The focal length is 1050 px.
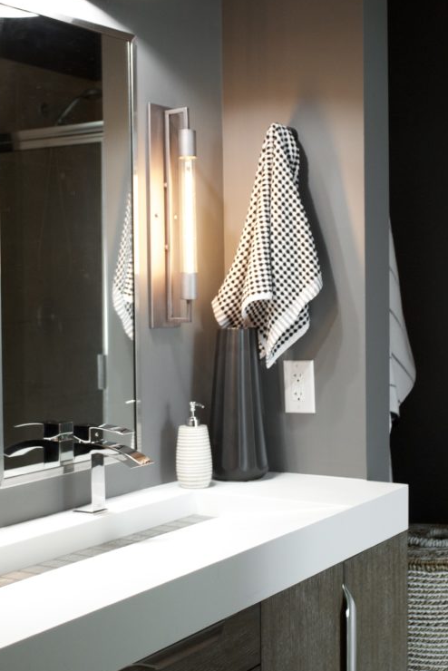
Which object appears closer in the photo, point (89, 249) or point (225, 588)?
point (225, 588)

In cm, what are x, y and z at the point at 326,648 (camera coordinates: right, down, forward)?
(20, 60, 204)

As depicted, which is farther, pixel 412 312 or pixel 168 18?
pixel 412 312

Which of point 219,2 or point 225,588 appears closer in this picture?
point 225,588

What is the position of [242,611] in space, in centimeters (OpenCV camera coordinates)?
(3, 46, 178)

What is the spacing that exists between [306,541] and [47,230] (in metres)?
0.77

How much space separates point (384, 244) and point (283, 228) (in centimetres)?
27

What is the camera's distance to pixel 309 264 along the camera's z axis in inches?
93.9

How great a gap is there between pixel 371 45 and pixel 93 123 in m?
0.70

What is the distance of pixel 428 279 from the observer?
3.28m

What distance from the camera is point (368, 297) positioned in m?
2.43

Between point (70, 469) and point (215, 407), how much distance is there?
446mm

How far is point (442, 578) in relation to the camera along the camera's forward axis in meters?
2.80

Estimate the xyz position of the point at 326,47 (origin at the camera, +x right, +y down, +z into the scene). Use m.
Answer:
(0.24, -0.67, 2.43)

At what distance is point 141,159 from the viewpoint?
2324 millimetres

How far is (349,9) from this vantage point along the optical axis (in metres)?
2.40

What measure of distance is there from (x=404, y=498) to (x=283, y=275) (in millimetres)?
564

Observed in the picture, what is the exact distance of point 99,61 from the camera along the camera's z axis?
2.18 metres

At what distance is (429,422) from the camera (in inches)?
129

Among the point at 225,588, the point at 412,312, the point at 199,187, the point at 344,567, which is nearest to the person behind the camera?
the point at 225,588

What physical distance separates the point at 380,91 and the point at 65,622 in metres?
1.54

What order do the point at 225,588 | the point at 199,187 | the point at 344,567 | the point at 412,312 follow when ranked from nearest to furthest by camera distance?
the point at 225,588
the point at 344,567
the point at 199,187
the point at 412,312

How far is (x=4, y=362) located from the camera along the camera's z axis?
1929mm
